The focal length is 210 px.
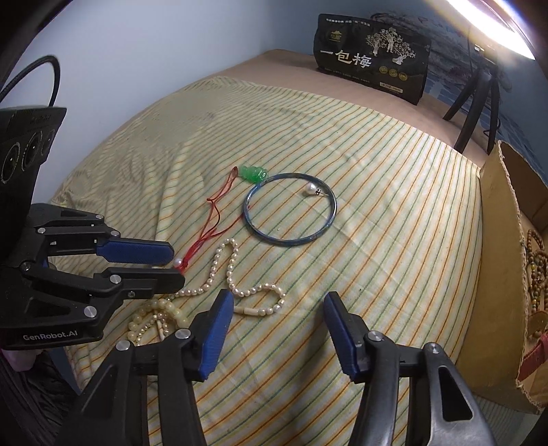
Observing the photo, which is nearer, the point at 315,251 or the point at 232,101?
the point at 315,251

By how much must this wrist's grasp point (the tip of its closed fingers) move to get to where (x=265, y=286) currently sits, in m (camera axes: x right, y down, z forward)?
(-0.007, -0.007, 0.001)

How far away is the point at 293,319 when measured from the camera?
0.118 metres

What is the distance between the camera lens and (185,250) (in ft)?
0.496

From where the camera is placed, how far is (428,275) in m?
0.120

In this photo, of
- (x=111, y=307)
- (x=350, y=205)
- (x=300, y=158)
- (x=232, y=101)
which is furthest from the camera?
(x=232, y=101)

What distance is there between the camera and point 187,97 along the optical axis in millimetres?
306

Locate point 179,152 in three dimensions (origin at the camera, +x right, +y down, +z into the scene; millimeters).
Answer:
(-112, -101, 213)

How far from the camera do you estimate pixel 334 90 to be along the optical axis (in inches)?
11.14

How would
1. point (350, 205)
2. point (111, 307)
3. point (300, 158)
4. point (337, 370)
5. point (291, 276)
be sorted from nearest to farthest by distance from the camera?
point (111, 307), point (337, 370), point (291, 276), point (350, 205), point (300, 158)

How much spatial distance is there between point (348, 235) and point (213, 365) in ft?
0.383

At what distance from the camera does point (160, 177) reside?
0.198m

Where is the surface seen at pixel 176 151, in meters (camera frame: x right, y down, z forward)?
(-0.119, -0.105, 0.217)

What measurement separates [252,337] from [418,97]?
1.477 ft

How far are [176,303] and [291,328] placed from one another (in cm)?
8.0

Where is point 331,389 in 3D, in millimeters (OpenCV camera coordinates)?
(32, 86, 95)

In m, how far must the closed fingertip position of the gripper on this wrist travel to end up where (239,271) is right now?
0.030

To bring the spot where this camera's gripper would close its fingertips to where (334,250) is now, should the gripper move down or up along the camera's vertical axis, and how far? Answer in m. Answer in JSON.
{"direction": "up", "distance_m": 0.029}

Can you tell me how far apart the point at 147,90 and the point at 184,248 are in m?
0.432

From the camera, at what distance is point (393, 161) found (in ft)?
0.590

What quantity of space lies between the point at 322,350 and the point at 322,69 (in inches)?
19.90

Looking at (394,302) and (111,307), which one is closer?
(111,307)

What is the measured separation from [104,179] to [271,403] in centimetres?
32.9

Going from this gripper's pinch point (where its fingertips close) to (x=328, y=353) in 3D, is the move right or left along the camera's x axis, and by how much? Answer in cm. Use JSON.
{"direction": "right", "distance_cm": 3.0}

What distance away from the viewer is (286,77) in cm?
32.5

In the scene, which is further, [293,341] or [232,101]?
[232,101]

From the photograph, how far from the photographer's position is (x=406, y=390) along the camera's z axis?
0.280 ft
